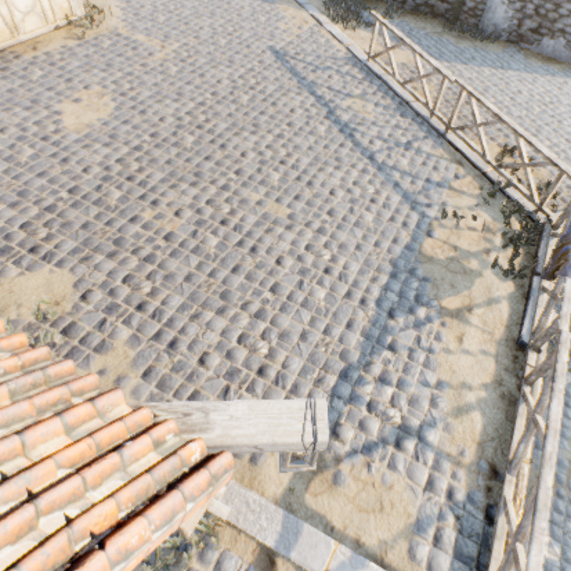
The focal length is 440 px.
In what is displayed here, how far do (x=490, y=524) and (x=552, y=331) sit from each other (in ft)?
8.43

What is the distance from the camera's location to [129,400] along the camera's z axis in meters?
5.90

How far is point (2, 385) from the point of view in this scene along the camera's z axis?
2467 mm

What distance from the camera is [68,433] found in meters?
2.40

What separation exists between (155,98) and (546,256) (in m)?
8.66

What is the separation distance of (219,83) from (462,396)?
866 centimetres

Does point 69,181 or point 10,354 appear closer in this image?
point 10,354

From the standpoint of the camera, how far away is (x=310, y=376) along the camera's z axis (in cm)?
614

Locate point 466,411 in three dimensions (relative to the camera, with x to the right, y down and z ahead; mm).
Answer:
(2476, 1680, 5917)

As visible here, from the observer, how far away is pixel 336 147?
9.20 meters

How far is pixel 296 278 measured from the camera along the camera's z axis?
710 centimetres

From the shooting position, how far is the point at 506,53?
41.6ft

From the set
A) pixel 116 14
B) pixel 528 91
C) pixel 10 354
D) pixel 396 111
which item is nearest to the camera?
pixel 10 354

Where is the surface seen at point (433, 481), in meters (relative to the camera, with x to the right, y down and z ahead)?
(1.81, 2.34, 5.41)

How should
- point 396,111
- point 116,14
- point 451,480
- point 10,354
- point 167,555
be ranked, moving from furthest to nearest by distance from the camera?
point 116,14, point 396,111, point 451,480, point 167,555, point 10,354

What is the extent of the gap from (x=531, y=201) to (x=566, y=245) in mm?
2225

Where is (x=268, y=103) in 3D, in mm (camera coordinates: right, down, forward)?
(-349, -4268, 10022)

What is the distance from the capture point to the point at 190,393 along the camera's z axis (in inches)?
235

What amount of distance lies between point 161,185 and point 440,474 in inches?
253

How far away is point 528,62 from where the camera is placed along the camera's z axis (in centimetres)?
1239

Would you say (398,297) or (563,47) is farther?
(563,47)

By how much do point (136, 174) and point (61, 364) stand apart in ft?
20.3
